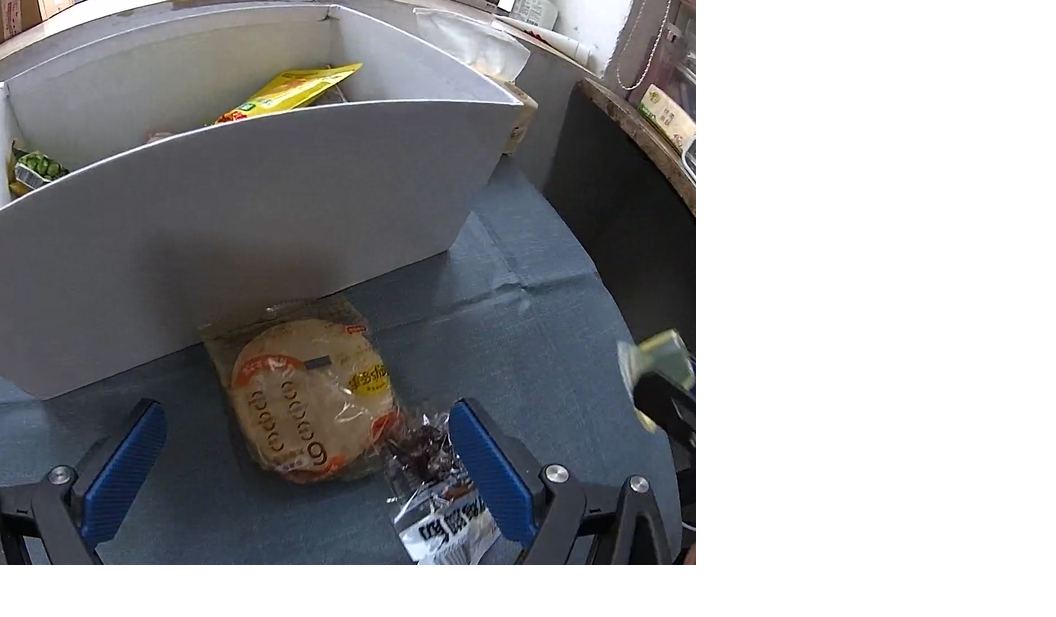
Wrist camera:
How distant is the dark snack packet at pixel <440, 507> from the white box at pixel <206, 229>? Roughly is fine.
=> 15 centimetres
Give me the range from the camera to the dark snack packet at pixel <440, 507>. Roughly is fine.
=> 12 centimetres
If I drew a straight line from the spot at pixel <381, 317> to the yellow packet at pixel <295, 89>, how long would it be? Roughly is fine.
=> 16 centimetres
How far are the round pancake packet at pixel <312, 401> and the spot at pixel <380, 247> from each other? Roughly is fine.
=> 9 centimetres
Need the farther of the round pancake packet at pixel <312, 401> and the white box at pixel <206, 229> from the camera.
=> The round pancake packet
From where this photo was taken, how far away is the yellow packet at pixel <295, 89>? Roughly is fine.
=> 21 centimetres
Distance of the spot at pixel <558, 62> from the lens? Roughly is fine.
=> 38 centimetres
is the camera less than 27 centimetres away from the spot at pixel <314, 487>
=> Yes
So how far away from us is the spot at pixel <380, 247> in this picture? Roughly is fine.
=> 18 centimetres
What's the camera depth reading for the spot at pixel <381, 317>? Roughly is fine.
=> 20 centimetres
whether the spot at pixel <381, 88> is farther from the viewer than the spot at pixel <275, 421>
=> Yes
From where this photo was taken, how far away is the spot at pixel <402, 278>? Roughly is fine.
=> 22 centimetres
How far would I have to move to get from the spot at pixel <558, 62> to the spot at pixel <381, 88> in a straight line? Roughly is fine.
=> 41 centimetres
